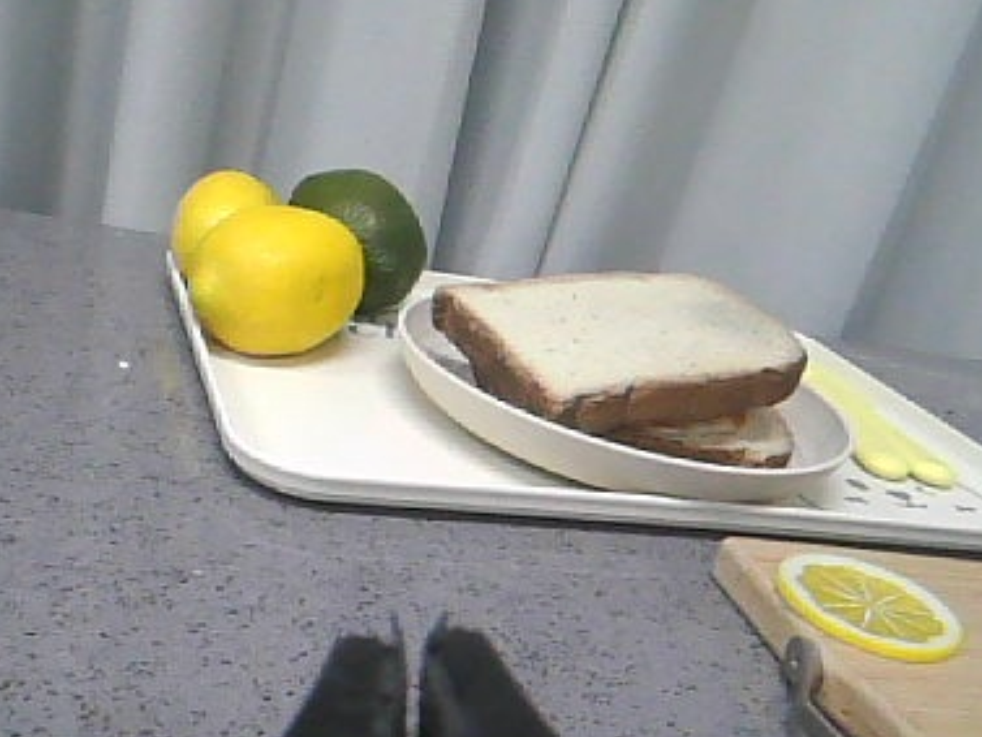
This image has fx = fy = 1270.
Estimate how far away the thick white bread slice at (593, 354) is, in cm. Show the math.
Physical size ≈ 14.1 cm
Endpoints: (464, 354), (803, 354)
Size in pixels = 803 − 464 = 339 px
Depth = focal length × physical size ÷ size in pixels = 1270 × 14.1 ÷ 339 = 52.8 cm
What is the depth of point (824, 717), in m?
0.366
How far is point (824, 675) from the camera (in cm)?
37.2
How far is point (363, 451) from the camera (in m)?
0.481
